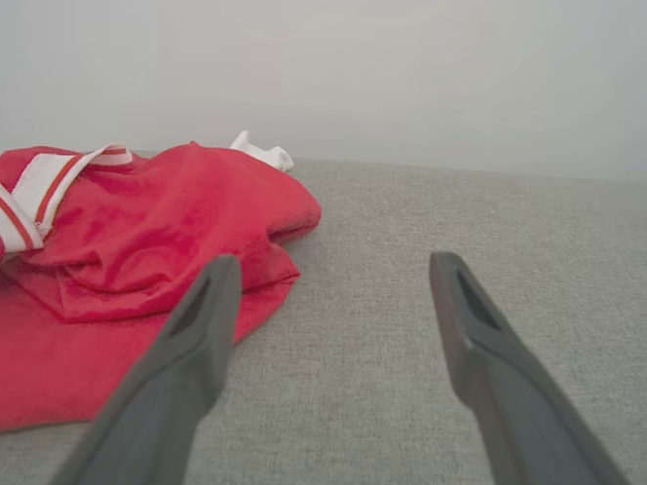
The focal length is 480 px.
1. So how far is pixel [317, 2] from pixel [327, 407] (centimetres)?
45.1 centimetres.
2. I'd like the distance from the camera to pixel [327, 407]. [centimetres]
23.1 centimetres.
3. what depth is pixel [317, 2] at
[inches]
20.4 inches.
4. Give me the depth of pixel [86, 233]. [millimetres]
258 millimetres.
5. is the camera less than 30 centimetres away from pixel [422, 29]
No.
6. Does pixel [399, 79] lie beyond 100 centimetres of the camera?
No.
